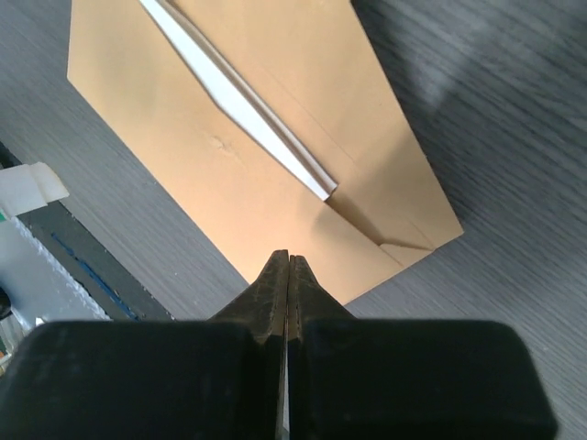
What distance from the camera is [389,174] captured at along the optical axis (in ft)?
0.458

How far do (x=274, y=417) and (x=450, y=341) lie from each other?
0.169 ft

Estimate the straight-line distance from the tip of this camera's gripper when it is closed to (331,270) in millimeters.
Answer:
36

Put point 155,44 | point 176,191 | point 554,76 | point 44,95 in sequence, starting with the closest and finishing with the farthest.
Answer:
point 554,76 → point 155,44 → point 176,191 → point 44,95

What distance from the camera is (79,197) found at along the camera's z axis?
12.09 inches

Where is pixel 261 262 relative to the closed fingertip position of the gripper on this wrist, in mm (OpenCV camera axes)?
(-16, 7, 57)

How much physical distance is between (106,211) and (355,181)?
226mm

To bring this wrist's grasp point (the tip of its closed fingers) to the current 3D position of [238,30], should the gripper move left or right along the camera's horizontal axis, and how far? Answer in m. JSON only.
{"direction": "left", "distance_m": 0.020}

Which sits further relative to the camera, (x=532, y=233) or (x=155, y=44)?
(x=155, y=44)

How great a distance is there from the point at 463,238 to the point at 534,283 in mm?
28

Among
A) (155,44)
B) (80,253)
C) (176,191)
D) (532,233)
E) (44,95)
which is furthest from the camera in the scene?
(80,253)

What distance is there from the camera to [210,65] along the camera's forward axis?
0.162 meters

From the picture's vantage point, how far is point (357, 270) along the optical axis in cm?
16.9

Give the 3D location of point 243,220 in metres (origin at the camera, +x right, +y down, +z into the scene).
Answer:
(-0.028, 0.000, 0.199)

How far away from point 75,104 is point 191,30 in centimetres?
13.4

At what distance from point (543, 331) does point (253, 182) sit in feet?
0.452

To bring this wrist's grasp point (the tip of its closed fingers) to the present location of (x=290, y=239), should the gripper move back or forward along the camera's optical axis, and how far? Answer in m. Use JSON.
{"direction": "forward", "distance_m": 0.035}

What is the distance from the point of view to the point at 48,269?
1.432 feet

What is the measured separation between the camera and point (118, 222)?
0.938ft

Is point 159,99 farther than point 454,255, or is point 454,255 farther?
point 159,99

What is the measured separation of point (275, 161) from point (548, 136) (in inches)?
4.12

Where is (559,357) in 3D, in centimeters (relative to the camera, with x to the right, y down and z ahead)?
(10.0, 5.2, 13.5)

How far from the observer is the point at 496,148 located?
4.56 inches

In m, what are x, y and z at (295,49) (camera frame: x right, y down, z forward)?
(0.000, -0.065, 0.138)

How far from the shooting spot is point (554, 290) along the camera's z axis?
0.411ft

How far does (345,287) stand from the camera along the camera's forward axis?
0.178 meters
